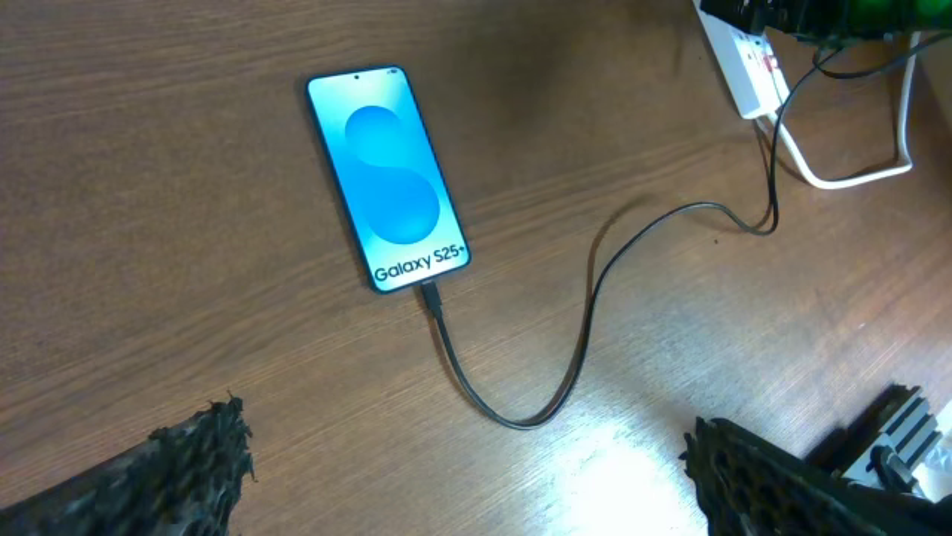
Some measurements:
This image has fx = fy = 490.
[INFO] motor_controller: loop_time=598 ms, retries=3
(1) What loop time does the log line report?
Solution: The log line reports a loop time of 598 ms.
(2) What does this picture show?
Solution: A phone with a lit screen lies on a brown wood-grain surface with a black cable plugged into it, while dark, rough-edged gripper fingers show at the bottom corners.
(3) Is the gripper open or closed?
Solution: The gripper is open.
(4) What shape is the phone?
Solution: A rectangle with rounded corners
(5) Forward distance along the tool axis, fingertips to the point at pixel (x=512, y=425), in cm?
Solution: 19.8 cm more.
